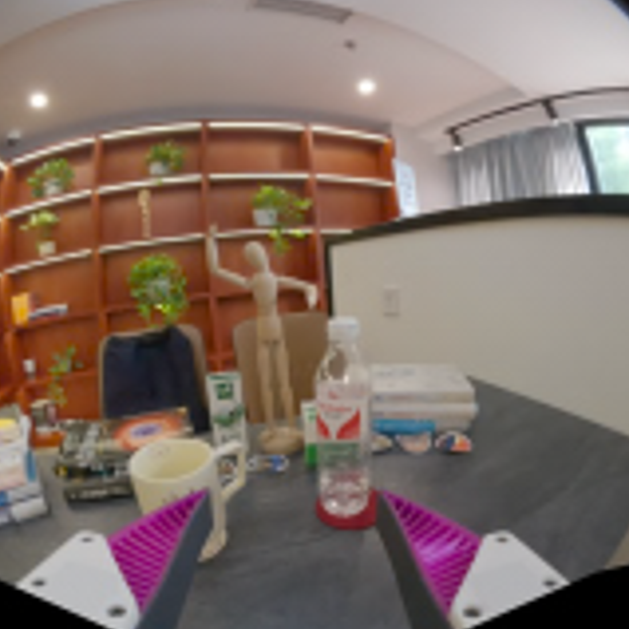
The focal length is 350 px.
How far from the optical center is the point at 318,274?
8.416 feet

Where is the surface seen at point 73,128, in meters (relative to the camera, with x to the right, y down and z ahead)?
(-1.727, -1.481, 1.796)

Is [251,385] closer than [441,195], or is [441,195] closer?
[251,385]

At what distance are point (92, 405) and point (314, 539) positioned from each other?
8.149ft

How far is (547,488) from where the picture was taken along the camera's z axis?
0.335 metres

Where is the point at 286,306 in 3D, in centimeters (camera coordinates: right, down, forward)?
(-21.3, -6.5, 268.7)

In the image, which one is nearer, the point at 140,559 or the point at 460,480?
the point at 140,559

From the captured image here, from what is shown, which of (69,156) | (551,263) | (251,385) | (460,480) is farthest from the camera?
(69,156)

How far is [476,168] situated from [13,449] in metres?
3.421

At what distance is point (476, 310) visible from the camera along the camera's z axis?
793 millimetres

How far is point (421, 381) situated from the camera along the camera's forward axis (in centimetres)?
58.4

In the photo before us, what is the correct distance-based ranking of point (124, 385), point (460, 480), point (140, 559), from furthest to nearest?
point (124, 385), point (460, 480), point (140, 559)

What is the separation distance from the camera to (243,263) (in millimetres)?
2536

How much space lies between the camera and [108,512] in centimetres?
34.1

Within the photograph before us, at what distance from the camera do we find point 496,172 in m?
2.499

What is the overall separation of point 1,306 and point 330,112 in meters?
2.945

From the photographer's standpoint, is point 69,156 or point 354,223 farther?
point 354,223

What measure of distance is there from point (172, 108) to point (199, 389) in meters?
2.172

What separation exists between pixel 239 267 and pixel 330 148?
131.0 centimetres

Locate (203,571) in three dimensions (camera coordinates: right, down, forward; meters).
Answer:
(-0.108, 0.254, 0.261)

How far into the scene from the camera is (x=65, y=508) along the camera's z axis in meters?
0.329

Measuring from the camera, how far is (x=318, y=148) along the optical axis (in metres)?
2.710

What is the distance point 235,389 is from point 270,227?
204.9cm
